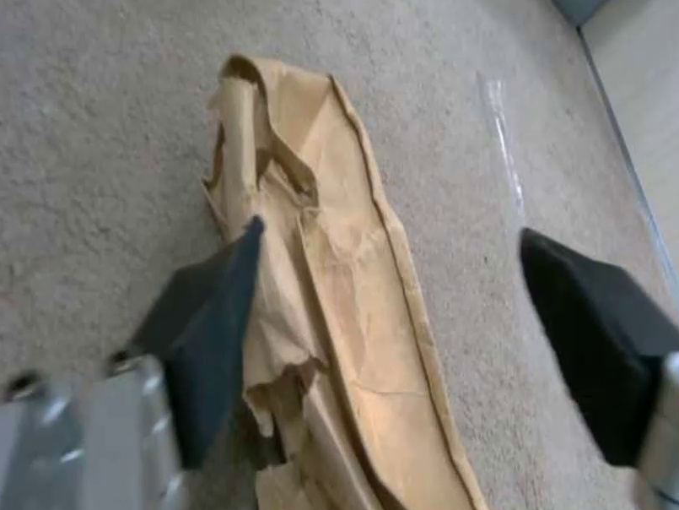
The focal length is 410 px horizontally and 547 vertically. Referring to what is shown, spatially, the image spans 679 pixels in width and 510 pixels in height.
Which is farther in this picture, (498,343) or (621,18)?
(621,18)

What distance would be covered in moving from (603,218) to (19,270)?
0.59 metres

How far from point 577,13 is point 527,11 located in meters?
0.24

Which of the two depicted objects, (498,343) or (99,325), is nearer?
(99,325)

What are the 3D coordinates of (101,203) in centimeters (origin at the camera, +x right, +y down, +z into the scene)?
(-9.5, -1.5, 17.1)

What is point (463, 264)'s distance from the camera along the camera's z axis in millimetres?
298

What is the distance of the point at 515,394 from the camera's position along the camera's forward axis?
0.914 ft

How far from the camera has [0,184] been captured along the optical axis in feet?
0.50

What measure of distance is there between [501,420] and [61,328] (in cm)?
23.9

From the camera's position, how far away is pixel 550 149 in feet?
1.60

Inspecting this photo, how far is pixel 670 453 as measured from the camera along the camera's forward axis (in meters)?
0.08

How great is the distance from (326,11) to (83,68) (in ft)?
0.59

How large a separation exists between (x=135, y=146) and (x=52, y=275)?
0.185 feet

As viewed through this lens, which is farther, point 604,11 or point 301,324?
point 604,11

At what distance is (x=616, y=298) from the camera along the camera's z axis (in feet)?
0.31

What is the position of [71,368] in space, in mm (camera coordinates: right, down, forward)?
(-92, 29, 146)

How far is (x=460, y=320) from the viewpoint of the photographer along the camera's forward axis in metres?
0.27

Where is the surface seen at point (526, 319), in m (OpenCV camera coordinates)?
(0.151, 0.039, 0.321)

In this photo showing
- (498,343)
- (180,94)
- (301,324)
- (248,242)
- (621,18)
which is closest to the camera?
(248,242)

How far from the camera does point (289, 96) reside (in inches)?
7.62

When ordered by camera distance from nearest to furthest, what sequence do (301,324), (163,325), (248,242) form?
(163,325)
(248,242)
(301,324)

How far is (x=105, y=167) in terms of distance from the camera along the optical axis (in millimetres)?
177

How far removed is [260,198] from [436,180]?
18.8cm
